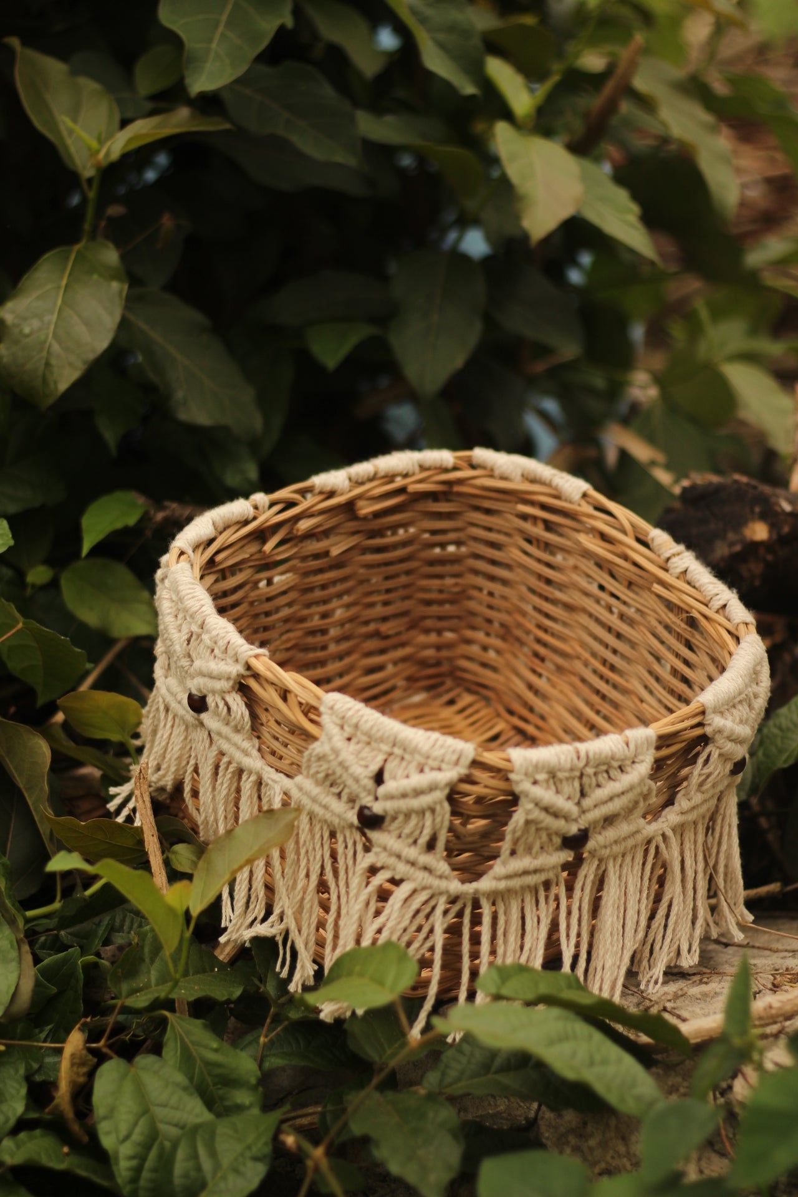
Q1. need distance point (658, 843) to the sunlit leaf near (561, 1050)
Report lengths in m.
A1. Just about 0.132 m.

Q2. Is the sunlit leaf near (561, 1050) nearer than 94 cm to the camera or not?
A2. yes

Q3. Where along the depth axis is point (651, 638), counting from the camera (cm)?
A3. Estimated at 84.8 cm.

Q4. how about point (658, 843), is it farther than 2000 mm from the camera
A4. no

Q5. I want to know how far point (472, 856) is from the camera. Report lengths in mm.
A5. Roughly 664 mm.

